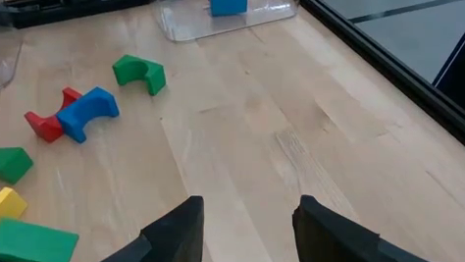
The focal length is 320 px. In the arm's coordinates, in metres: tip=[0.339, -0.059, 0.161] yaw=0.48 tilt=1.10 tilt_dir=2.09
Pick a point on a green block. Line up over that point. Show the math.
Green block: pixel (6, 162)
Spot straight below the gripper: below the picture
Gap right in the picture: about -0.236 m
Gap up in the picture: about 0.143 m
Picture right, in the arm's axes = (cos(yaw), sin(yaw)) = (cos(0.48), sin(0.48)) = (0.887, 0.462)
Picture up, in the arm's axes = (-sin(yaw), cos(yaw)) = (-0.462, 0.887)
Move = gap right * picture right + gap up * picture up = -0.236 * (0.887, 0.462) + 0.143 * (-0.462, 0.887) = (-0.275, 0.018) m
New position = tip + move = (0.339, -0.059) + (-0.275, 0.018) = (0.064, -0.041) m
Distance to move = sqrt((-0.275)^2 + 0.018^2) = 0.276 m
Lined up before moving (within 0.02 m)? 0.276 >= 0.02, so no
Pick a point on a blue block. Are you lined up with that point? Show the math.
Blue block: pixel (95, 105)
Spot straight below the gripper: below the picture
Gap right in the picture: about -0.170 m
Gap up in the picture: about 0.230 m
Picture right, in the arm's axes = (cos(yaw), sin(yaw)) = (cos(0.48), sin(0.48)) = (0.887, 0.462)
Picture up, in the arm's axes = (-sin(yaw), cos(yaw)) = (-0.462, 0.887)
Move = gap right * picture right + gap up * picture up = -0.170 * (0.887, 0.462) + 0.230 * (-0.462, 0.887) = (-0.257, 0.125) m
New position = tip + move = (0.339, -0.059) + (-0.257, 0.125) = (0.082, 0.066) m
Distance to move = sqrt((-0.257)^2 + 0.125^2) = 0.286 m
Lined up (within 0.02 m)? 0.286 >= 0.02, so no
